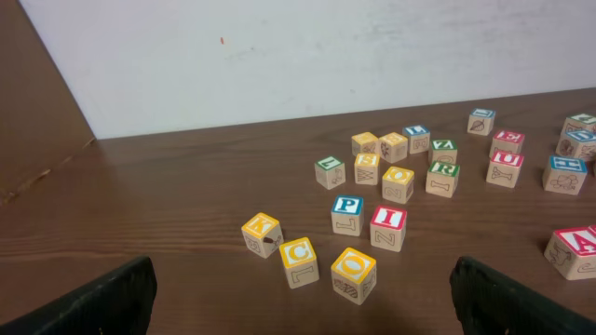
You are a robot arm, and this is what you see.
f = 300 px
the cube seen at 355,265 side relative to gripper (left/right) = right
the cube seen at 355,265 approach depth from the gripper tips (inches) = 4.9
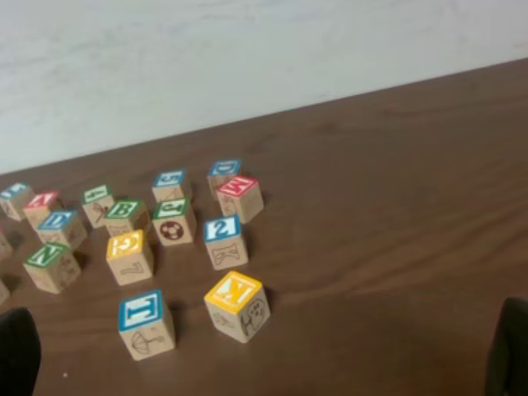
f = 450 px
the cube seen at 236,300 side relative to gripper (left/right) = left
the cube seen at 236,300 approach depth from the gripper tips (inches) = 6.4
